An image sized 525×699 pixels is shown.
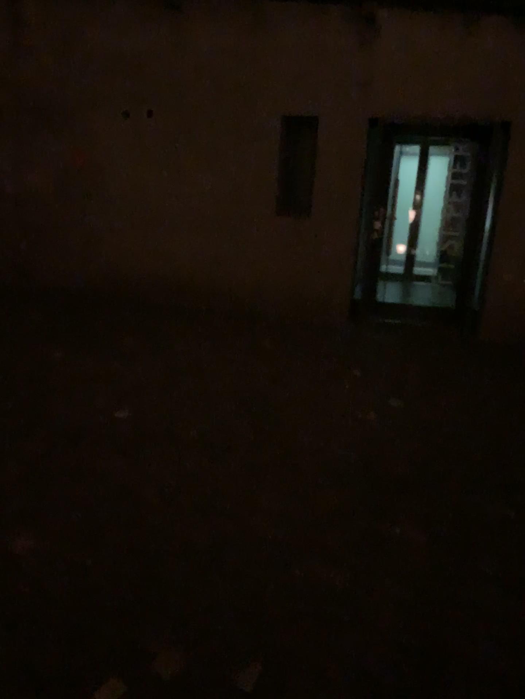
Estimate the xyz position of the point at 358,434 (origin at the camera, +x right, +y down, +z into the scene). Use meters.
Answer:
(0.55, 0.52, 3.32)

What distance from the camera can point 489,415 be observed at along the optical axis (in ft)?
12.0

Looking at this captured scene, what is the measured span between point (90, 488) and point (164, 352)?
6.29 feet

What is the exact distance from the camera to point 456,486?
9.20 feet

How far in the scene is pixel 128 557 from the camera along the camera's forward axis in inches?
86.9

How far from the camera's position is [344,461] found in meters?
3.00

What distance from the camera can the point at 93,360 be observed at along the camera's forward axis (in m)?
4.23

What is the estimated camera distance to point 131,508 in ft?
8.26

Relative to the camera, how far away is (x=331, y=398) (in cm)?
380

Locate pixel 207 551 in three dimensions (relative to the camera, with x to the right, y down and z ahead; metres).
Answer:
(-0.21, 0.81, 2.26)

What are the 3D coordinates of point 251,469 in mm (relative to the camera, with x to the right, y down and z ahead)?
(-48, 628, 2881)

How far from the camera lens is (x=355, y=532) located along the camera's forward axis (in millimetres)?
2418

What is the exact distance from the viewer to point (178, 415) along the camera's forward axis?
345cm

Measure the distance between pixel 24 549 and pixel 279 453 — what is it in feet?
4.29

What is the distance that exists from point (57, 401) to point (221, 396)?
100 centimetres
